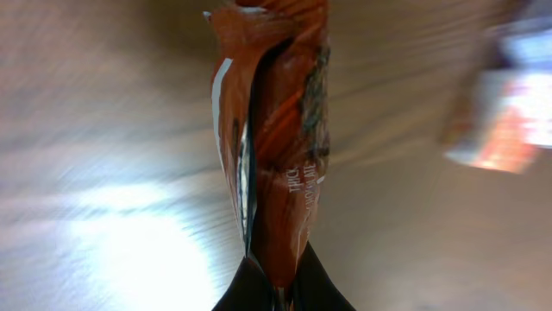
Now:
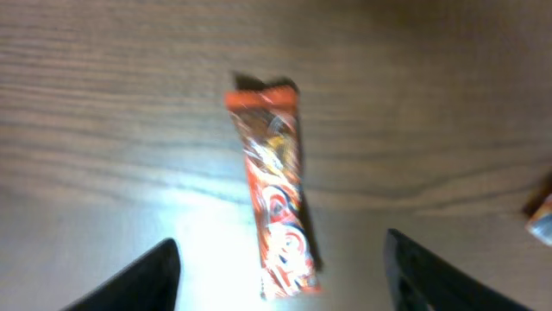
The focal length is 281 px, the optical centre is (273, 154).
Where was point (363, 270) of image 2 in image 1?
hidden
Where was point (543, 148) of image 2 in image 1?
[445, 75]
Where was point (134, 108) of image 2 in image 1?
out of view
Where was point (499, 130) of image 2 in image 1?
[410, 62]
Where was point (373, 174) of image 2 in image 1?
hidden
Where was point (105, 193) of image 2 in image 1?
out of view
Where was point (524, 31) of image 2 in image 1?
out of view
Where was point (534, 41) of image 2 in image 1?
out of view
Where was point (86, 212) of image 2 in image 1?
out of view
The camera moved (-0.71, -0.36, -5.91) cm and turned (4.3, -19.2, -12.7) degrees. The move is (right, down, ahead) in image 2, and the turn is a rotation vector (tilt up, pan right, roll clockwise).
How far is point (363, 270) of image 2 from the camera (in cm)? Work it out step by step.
Same point in image 1: hidden, so can't triangulate
Estimated depth ≈ 25.7 cm
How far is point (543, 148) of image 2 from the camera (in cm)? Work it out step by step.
Same point in image 1: (445, 75)
Lens distortion: small
With the camera's turn undone = (445, 75) rotated by (-4.3, 19.2, 12.7) degrees = (628, 139)
Disparity in x = 628 − 543 = 85 px
Pixels from centre = 628 − 273 = 355 px
Depth = (focal length × move right − pixels from centre × move ahead) / disparity = (281 × (-0.71) − 355 × (-5.91)) / 85 = (-199.51 − (-2098.05)) / 85 = 1898.54 / 85 = 22.3 cm
